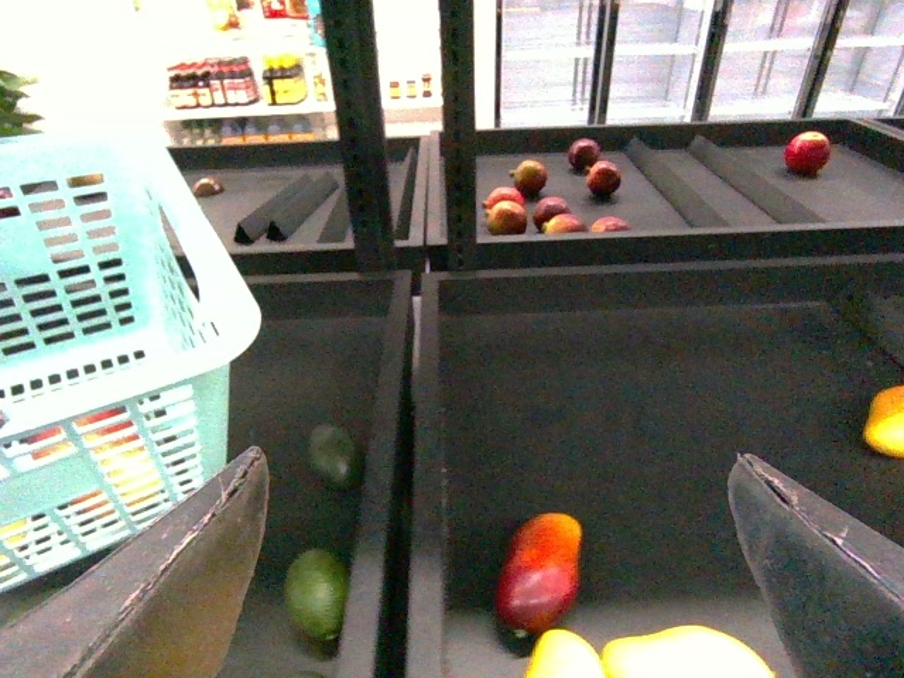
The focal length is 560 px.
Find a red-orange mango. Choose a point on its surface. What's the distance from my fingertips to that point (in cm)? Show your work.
Where the fingertips would meet: at (496, 472), depth: about 10.0 cm
Red-orange mango: at (538, 571), depth: about 48.3 cm
Forward = object depth - fingertip depth = 48.3 - 10.0 = 38.3 cm
Right of the fingertips: about 6.6 cm
Down from the fingertips: about 17.2 cm
Total distance = sqrt(forward^2 + right^2 + down^2) = sqrt(38.3^2 + 6.6^2 + 17.2^2) = 42.5 cm
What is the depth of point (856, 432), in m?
0.677
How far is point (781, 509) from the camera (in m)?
0.085
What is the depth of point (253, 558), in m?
0.092
